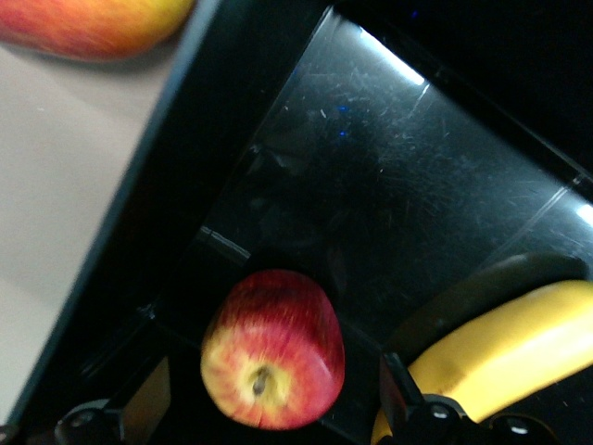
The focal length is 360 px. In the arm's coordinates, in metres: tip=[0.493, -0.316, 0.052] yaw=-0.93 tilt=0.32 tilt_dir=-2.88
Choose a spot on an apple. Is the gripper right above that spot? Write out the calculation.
Apple: at (272, 363)
Going straight down, the gripper lands at: (276, 362)
Offset right in the image ≈ 0.000 m
Offset up in the image ≈ 0.005 m
Image right, in the arm's axes = (cos(yaw), sin(yaw)) = (cos(-0.93), sin(-0.93)) = (0.598, -0.802)
Image up, in the arm's axes = (-sin(yaw), cos(yaw)) = (0.802, 0.598)
Move = offset right · image right + offset up · image up = 0.000 · (0.598, -0.802) + 0.005 · (0.802, 0.598) = (0.004, 0.003) m
Target = tip + move = (0.493, -0.316) + (0.004, 0.003) = (0.497, -0.313) m
Length of the move = √(0.004² + 0.003²) = 0.005 m
Lined up (within 0.02 m)? 0.005 < 0.02, so yes
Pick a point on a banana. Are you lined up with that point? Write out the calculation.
Banana: at (532, 342)
Going straight down, the gripper lands at: (276, 362)
Offset right in the image ≈ 0.120 m
Offset up in the image ≈ 0.003 m
Image right, in the arm's axes = (cos(yaw), sin(yaw)) = (cos(-0.93), sin(-0.93)) = (0.598, -0.802)
Image up, in the arm's axes = (-sin(yaw), cos(yaw)) = (0.802, 0.598)
Move = offset right · image right + offset up · image up = 0.120 · (0.598, -0.802) + 0.003 · (0.802, 0.598) = (0.074, -0.094) m
Target = tip + move = (0.493, -0.316) + (0.074, -0.094) = (0.567, -0.410) m
Length of the move = √(0.074² + (-0.094)²) = 0.120 m
Lined up (within 0.02 m)? 0.120 ≥ 0.02, so no
